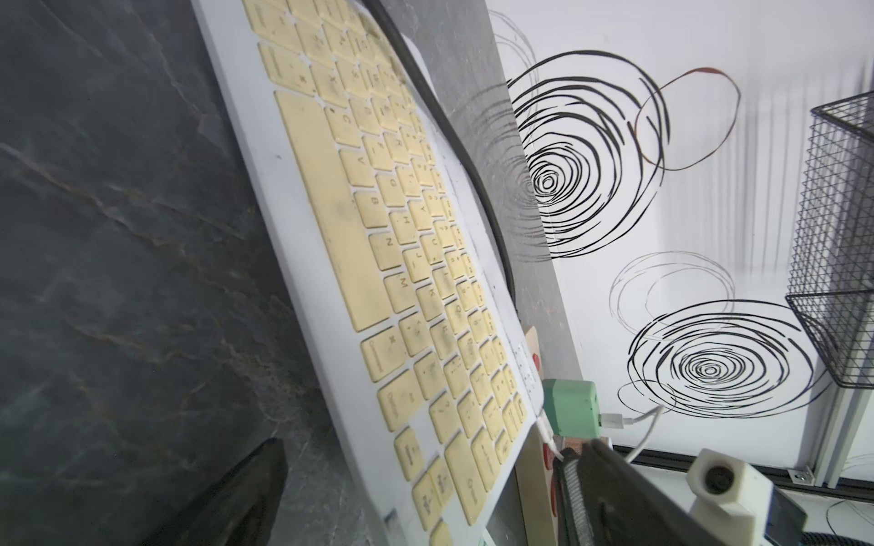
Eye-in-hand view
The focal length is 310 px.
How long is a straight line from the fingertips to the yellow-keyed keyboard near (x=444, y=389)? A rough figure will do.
3 centimetres
